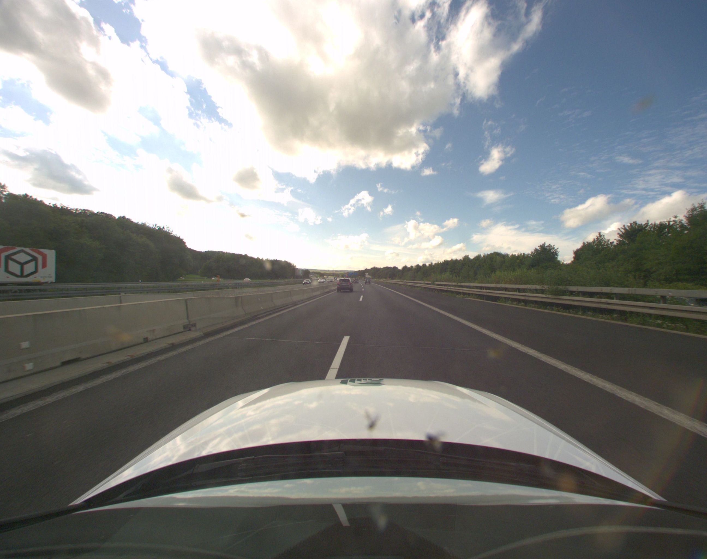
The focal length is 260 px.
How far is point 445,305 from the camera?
14500 mm

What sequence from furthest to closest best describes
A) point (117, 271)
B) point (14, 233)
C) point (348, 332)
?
point (117, 271) > point (14, 233) > point (348, 332)

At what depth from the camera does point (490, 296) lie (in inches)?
688

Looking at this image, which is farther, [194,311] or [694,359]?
[194,311]

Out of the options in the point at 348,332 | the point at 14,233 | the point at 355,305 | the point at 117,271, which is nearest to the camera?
the point at 348,332

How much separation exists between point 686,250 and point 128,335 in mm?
39686

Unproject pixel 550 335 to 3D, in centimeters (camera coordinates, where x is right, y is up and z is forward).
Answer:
(484, -144, 667)

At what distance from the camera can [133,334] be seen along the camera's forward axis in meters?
5.87

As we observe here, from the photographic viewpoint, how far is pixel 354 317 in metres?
10.8

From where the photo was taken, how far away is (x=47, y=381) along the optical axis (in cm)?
391

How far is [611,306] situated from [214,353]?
1197 centimetres

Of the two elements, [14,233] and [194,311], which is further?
[14,233]

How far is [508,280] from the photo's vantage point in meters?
15.4

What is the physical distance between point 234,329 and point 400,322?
17.9 feet

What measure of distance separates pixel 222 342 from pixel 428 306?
10.3 meters

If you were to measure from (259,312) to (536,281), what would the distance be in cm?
1362

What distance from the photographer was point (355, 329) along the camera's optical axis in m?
8.03

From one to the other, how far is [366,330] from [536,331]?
4.75m

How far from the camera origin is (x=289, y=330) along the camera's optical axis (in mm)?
8068

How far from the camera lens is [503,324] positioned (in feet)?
27.4

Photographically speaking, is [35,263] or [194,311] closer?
[194,311]

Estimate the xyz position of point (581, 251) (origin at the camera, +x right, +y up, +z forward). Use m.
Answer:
(31.93, 3.69, 37.83)

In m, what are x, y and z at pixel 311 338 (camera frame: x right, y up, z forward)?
(-1.22, -1.56, 6.87)
